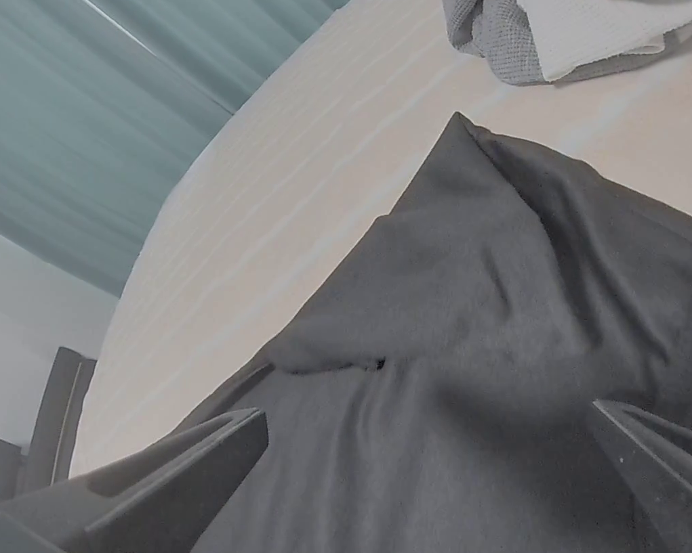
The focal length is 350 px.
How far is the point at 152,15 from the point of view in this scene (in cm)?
105.8

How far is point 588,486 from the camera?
8.1cm

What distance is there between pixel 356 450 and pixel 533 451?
7.9 centimetres

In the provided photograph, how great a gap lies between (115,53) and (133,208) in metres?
0.814

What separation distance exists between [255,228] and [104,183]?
1.741m

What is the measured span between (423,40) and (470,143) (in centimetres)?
24.0

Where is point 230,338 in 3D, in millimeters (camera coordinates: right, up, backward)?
(-101, -55, -307)

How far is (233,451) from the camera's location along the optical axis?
0.086 meters

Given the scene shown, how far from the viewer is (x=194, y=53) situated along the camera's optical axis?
1192 millimetres

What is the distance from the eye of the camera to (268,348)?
0.728 ft

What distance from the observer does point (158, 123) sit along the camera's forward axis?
4.620 ft

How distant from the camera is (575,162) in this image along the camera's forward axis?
0.113 m

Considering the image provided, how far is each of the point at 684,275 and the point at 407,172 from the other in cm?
17.3

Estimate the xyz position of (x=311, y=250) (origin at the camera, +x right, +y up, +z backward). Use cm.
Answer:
(-2.6, 2.0, -26.8)

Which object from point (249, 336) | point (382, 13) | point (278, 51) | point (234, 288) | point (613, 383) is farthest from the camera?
point (278, 51)

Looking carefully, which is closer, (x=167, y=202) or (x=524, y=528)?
(x=524, y=528)

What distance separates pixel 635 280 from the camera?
0.282ft

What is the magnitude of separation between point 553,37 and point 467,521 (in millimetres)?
222

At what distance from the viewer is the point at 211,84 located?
4.273 feet

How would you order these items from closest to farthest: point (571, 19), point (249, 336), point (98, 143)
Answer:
point (571, 19), point (249, 336), point (98, 143)

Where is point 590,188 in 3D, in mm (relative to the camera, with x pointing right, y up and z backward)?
(86, 30, -102)

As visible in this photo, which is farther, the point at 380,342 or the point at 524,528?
the point at 380,342

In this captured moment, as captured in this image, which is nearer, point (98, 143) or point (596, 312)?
point (596, 312)
